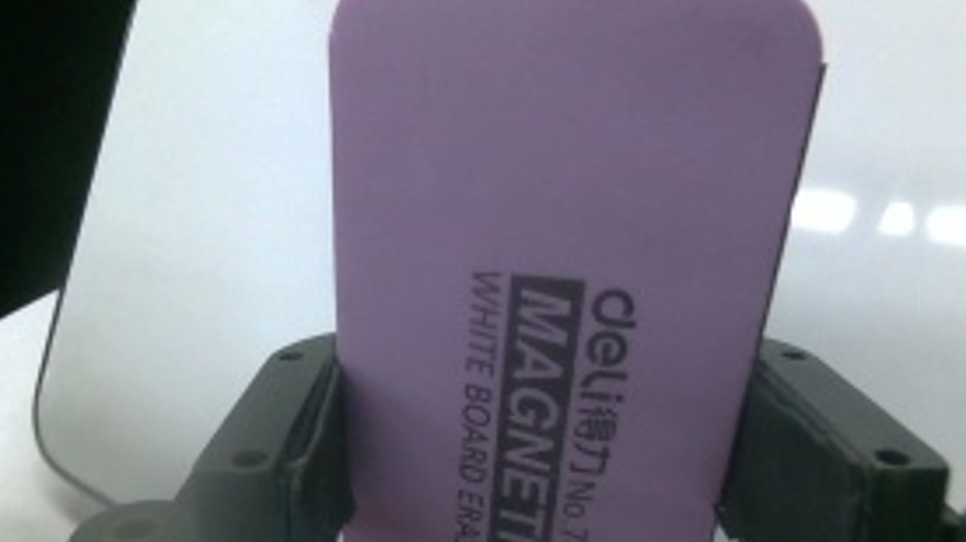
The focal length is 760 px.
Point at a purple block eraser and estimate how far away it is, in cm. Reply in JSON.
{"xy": [575, 103], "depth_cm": 7.1}
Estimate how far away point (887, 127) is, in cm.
16.6
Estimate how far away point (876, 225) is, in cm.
16.5
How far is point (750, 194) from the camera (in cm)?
7.4
